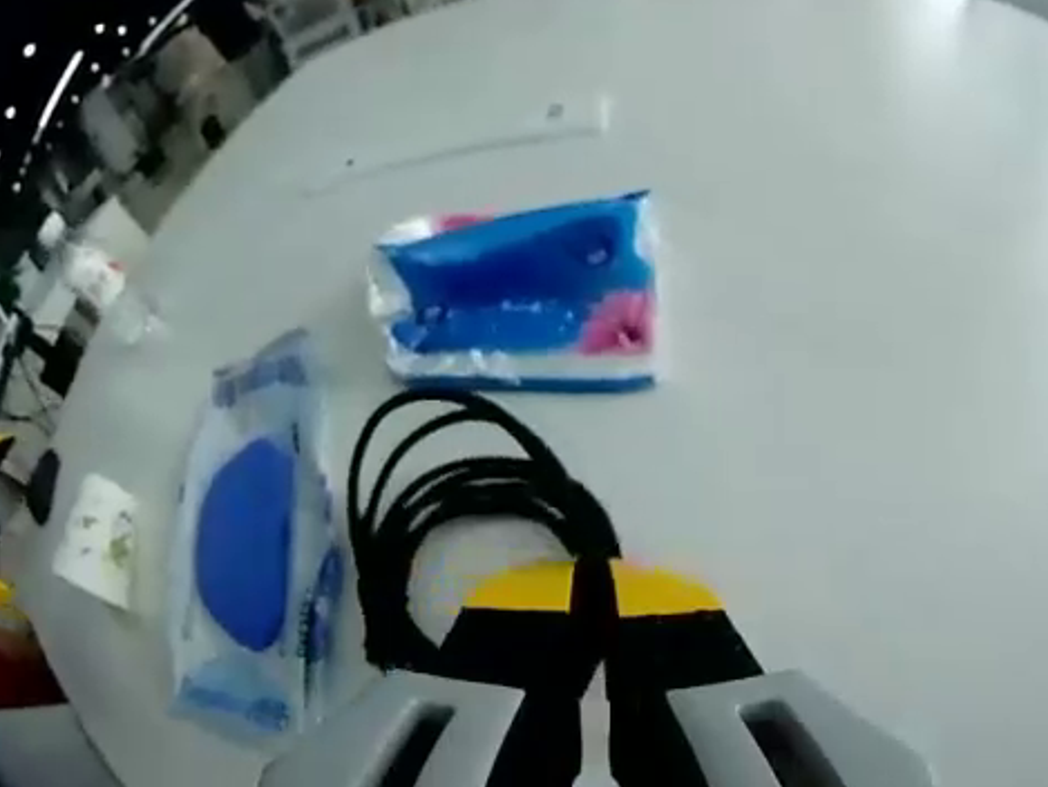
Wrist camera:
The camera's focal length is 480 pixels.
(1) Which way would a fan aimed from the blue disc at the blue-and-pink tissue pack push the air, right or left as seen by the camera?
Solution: right
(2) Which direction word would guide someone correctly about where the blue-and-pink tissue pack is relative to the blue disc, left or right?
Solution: right
